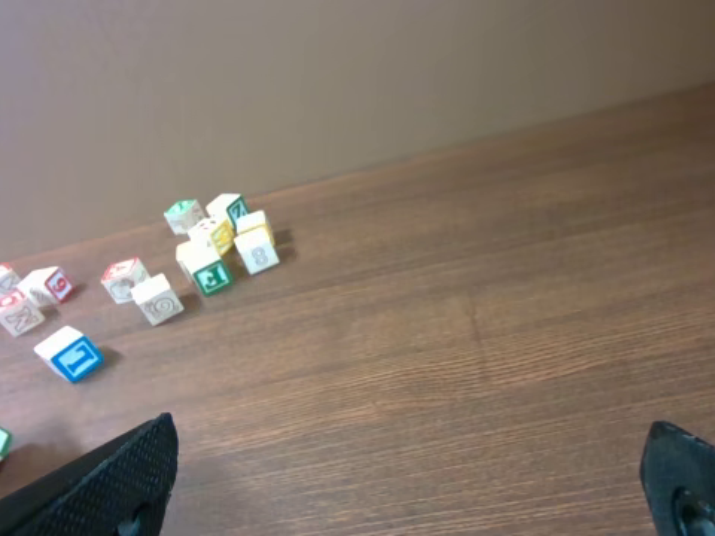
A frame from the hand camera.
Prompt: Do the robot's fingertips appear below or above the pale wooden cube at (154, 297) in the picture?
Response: below

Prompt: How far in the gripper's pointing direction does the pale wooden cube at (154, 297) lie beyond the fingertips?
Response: 29.8 centimetres

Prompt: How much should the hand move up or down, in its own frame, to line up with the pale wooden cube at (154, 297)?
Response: down by 12.7 centimetres

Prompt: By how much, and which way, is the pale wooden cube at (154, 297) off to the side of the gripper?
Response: left by 22.5 centimetres

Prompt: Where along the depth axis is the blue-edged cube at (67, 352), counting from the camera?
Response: 38.2 centimetres

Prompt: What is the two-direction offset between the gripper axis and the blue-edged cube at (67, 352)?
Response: left by 27.5 centimetres; down by 14.9 centimetres

